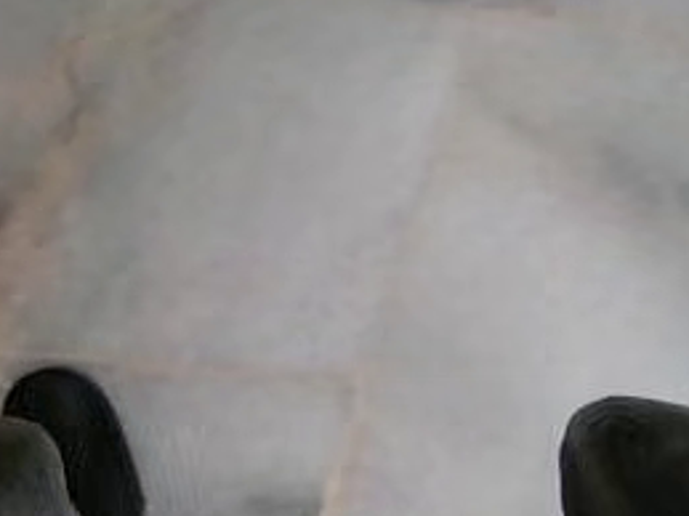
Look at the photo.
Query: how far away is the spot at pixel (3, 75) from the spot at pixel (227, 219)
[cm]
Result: 16.0cm
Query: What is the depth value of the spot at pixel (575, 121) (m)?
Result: 0.688m
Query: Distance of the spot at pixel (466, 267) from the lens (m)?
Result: 0.671m
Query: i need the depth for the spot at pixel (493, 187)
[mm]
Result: 677mm
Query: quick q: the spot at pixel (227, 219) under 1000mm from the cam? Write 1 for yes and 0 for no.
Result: 1
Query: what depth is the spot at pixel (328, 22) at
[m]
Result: 0.670m
